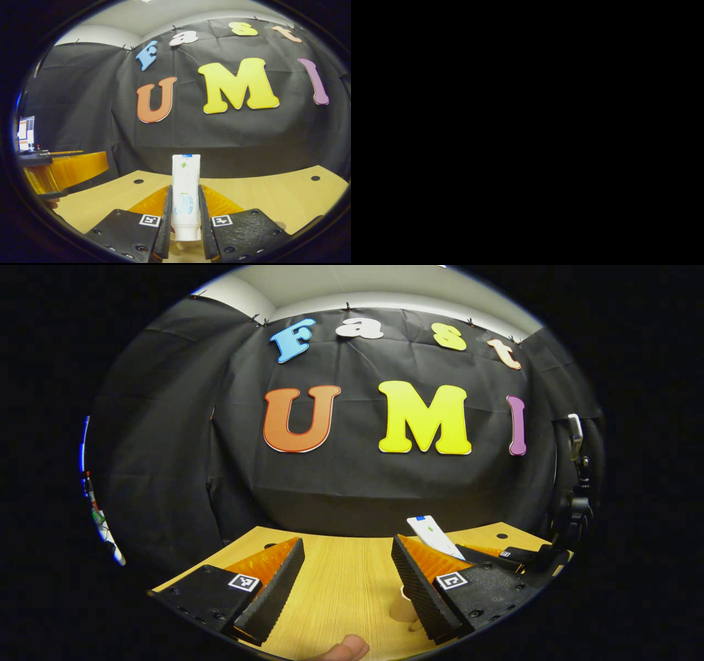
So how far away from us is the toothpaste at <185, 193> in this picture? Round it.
11 cm.
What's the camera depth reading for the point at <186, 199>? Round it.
10 cm.
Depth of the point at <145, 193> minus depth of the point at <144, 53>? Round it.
-47 cm.
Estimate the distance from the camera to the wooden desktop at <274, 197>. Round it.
22 cm.
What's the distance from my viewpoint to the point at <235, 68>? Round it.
47 cm.
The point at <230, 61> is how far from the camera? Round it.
48 cm.
